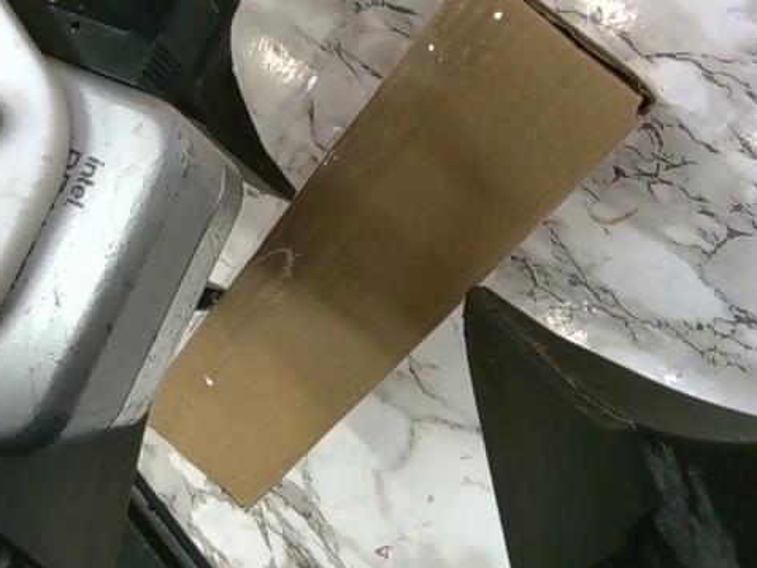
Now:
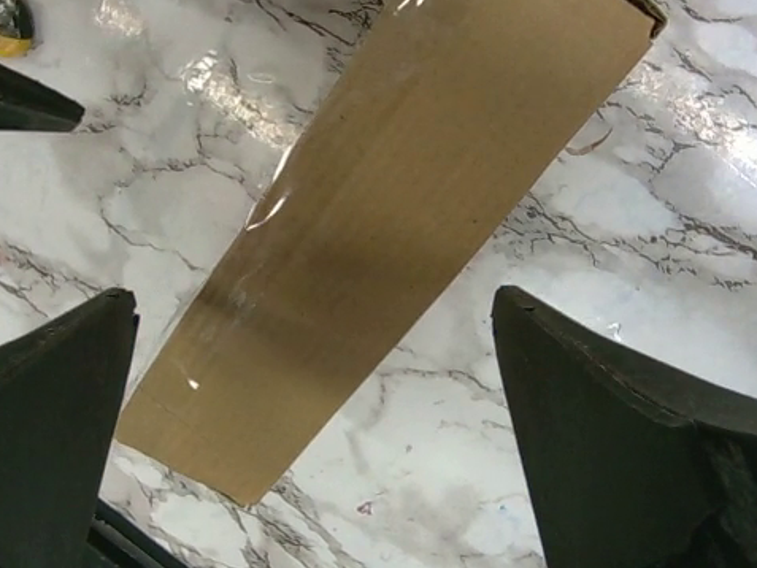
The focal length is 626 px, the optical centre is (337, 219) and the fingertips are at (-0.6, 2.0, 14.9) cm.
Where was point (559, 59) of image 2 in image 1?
[548, 125]
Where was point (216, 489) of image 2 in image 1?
[221, 485]
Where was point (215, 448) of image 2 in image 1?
[220, 442]
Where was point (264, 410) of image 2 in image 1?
[266, 415]
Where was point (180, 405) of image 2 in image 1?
[195, 397]
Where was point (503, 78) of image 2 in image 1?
[495, 137]
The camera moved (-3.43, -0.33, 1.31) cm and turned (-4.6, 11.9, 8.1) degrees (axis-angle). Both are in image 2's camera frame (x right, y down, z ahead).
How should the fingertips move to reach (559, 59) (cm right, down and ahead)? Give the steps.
Match in image 1: (548, 125)
Lens distortion: small
With the camera's turn undone = (548, 125) rotated by (4.6, -11.9, -8.1) degrees = (395, 59)
Disparity in x = 395 - 559 = -164 px
Pixels from centre = 395 - 337 = 58 px
Depth = (focal length * move right - pixels from centre * move ahead) / disparity = (626 * (-3.43) - 58 * 1.31) / (-164) = (-2147.18 - 75.98) / (-164) = -2223.16 / (-164) = 13.6 cm
Right of the camera = (x - centre x) * depth / focal length = (559 - 337) * 13.6 / 626 = 4.8 cm
Down from the camera = (y - centre y) * depth / focal length = (59 - 219) * 13.6 / 626 = -3.5 cm
Offset = (right, down, depth) - fingertips = (4.8, -3.5, 13.6) - (-0.6, 2.0, 14.9) = (5.4, -5.5, -1.3) cm
If I closed now, would that point be between the fingertips? no
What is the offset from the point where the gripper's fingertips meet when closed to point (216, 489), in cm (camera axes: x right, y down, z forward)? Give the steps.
Match in image 1: (221, 485)
Lens distortion: small
With the camera's turn undone = (221, 485) rotated by (4.6, -11.9, -8.1) degrees = (123, 463)
Disparity in x = 123 - 216 = -93 px
Pixels from centre = 123 - 337 = -214 px
Depth = (focal length * move right - pixels from centre * move ahead) / disparity = (626 * (-3.43) - (-214) * 1.31) / (-93) = (-2147.18 - (-280.34)) / (-93) = -1866.84 / (-93) = 20.1 cm
Right of the camera = (x - centre x) * depth / focal length = (216 - 337) * 20.1 / 626 = -3.9 cm
Down from the camera = (y - centre y) * depth / focal length = (489 - 219) * 20.1 / 626 = 8.7 cm
Offset = (right, down, depth) - fingertips = (-3.9, 8.7, 20.1) - (-0.6, 2.0, 14.9) = (-3.3, 6.7, 5.2) cm
If I closed now, would that point be between the fingertips? no
